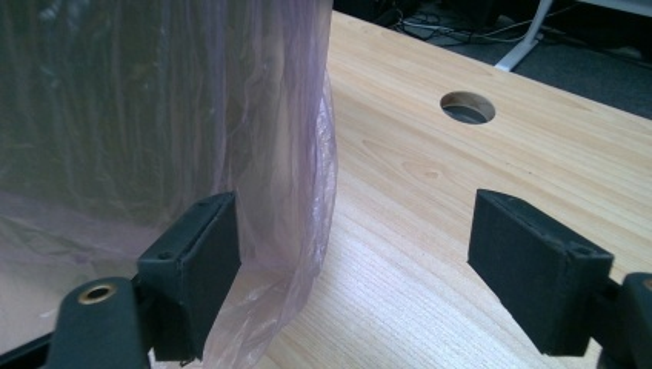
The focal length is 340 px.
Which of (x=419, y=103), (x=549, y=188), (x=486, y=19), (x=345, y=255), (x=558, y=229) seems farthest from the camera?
(x=486, y=19)

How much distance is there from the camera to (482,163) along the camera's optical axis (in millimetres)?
263

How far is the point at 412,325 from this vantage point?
0.18 metres

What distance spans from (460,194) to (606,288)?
18.5 centimetres

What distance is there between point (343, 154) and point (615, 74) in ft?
5.99

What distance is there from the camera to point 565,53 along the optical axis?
160.4cm

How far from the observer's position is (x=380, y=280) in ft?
0.66

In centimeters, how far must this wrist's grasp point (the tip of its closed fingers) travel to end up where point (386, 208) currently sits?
12.8

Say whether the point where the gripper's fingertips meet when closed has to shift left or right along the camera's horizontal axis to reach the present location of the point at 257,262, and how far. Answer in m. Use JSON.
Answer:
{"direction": "left", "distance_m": 0.051}

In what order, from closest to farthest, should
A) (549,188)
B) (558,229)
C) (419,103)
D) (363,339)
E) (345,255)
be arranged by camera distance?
(558,229), (363,339), (345,255), (549,188), (419,103)

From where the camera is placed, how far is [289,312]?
7.36 inches

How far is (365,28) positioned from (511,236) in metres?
0.39

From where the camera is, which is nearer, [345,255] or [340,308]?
[340,308]

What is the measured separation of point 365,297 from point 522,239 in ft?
0.43

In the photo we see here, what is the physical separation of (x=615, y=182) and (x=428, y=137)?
142 mm

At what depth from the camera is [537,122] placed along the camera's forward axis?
11.66 inches

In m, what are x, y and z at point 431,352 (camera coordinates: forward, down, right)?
(0.175, 0.089, 0.056)

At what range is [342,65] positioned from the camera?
0.35 m

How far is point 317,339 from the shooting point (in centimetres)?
18.0

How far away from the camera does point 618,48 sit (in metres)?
1.59

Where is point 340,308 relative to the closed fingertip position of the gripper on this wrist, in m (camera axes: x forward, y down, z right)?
(0.078, 0.064, 0.000)

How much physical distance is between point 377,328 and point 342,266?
0.135 ft

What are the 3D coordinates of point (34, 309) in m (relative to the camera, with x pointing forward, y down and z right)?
(0.188, 0.071, -0.165)

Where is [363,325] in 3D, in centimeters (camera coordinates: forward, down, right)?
(18.4, 7.8, 2.1)

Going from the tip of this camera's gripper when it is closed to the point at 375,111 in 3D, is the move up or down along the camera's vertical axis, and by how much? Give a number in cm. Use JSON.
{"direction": "up", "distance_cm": 7.3}

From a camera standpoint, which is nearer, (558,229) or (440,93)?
(558,229)

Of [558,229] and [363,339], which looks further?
[363,339]
